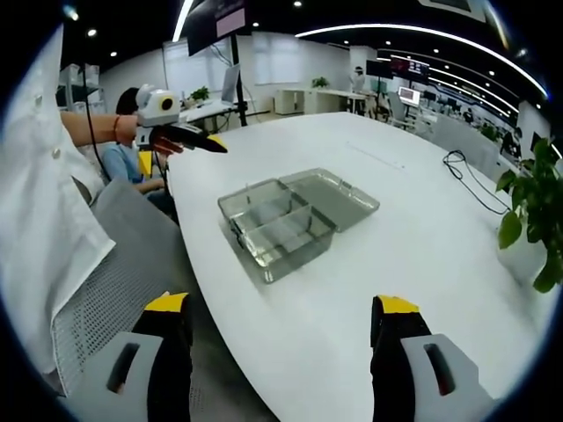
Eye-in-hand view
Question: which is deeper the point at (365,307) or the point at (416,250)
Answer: point at (416,250)

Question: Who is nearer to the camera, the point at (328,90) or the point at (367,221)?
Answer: point at (367,221)

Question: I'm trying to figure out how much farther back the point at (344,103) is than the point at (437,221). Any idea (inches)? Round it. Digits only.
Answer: 131

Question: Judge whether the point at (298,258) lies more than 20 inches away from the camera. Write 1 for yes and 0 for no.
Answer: 0

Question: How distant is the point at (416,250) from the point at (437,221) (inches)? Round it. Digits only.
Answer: 5

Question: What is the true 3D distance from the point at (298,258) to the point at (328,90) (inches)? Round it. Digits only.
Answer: 182

